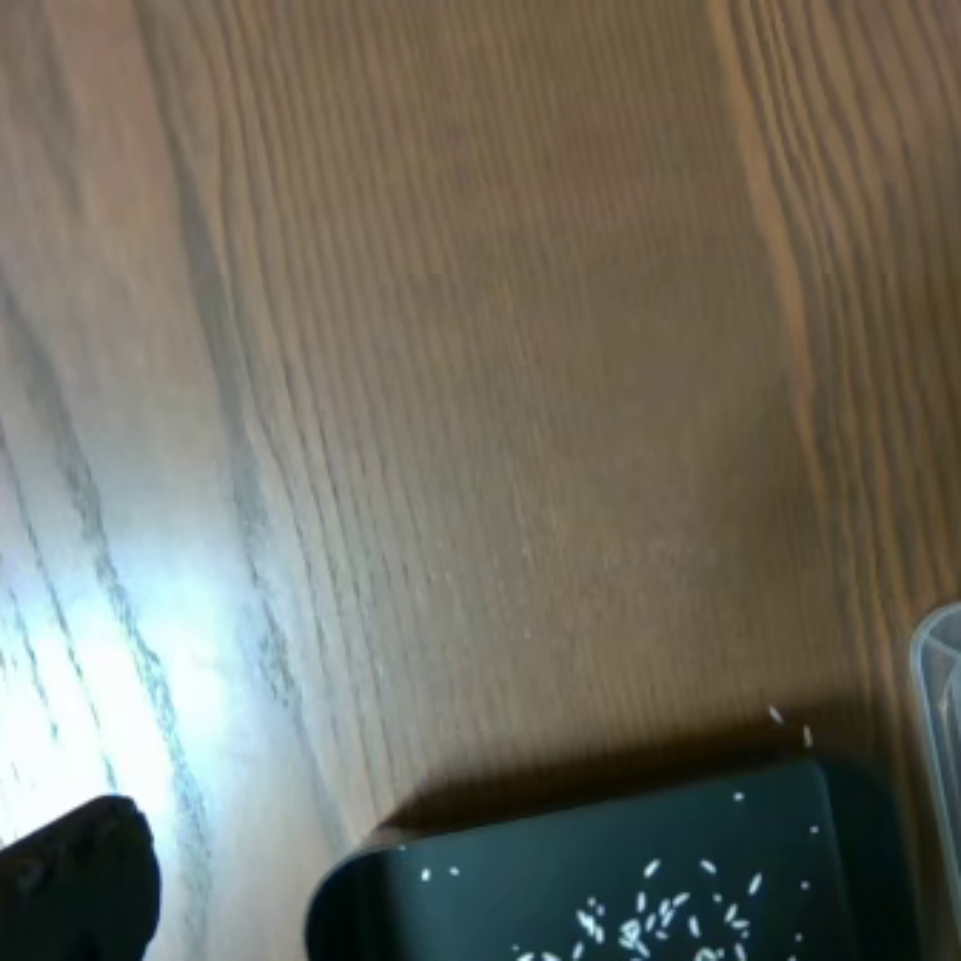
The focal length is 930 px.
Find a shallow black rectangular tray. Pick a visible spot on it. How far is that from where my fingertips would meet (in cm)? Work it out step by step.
Where the fingertips would meet: pixel (559, 843), depth ≈ 9.5 cm
Shallow black rectangular tray: pixel (451, 902), depth ≈ 31.9 cm
Ahead = object depth - fingertip depth = 31.9 - 9.5 = 22.4 cm
Right of the fingertips ≈ -4.0 cm
Down from the fingertips ≈ 10.0 cm
Straight-line distance = √(ahead² + right² + down²) = √(22.4² + (-4.0)² + 10.0²) = 24.9 cm
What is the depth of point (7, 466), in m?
0.310
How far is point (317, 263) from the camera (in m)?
0.317
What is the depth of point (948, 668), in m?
0.333
